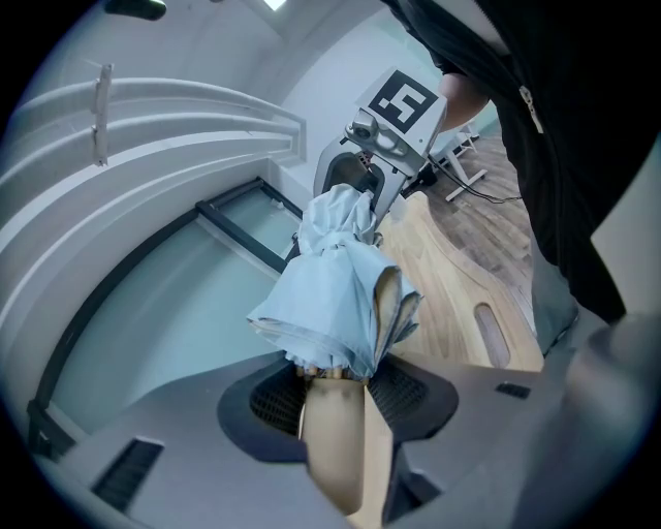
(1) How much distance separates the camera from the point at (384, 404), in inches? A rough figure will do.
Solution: The point at (384, 404) sits about 3 inches away.
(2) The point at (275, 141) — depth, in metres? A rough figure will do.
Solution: Roughly 1.67 metres from the viewpoint.
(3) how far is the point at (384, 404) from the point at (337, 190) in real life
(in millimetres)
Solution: Just about 208 millimetres.
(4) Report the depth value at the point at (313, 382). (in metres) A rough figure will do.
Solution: I'd say 0.09 metres.
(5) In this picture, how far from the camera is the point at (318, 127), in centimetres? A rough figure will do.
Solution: It's 186 centimetres away.
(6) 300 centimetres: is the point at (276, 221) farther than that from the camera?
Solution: Nope.
